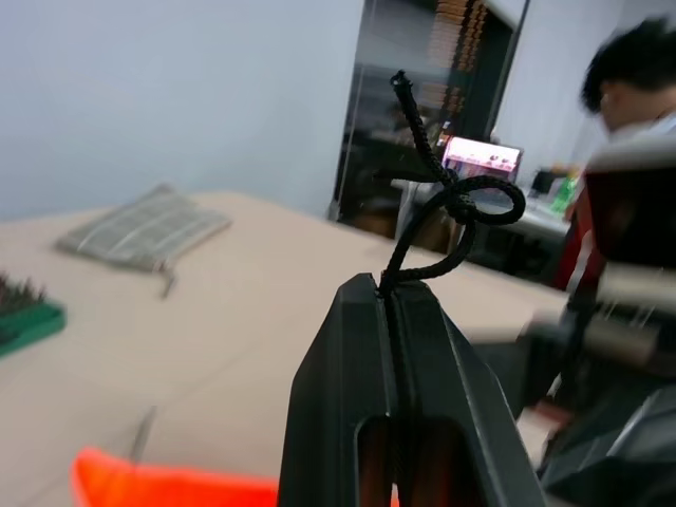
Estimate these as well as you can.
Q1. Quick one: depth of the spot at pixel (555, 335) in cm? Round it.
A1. 13

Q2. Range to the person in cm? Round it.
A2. 85

